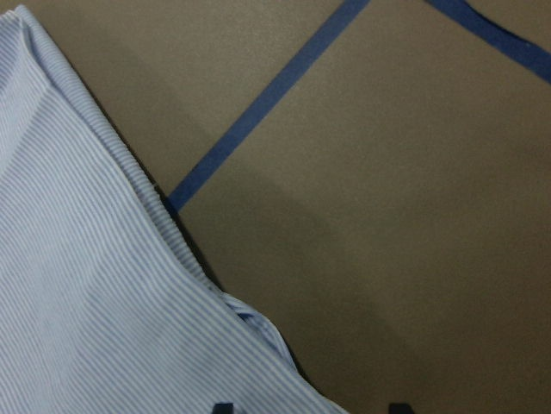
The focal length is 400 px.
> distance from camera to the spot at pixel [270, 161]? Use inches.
around 7.3 inches
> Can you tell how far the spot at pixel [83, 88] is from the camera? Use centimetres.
around 21.3 centimetres
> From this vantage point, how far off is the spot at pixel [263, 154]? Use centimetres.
around 18.6 centimetres
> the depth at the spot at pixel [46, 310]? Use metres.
around 0.196 metres
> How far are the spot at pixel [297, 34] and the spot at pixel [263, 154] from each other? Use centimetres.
around 6.1 centimetres
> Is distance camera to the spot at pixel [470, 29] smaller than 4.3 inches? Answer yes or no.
no
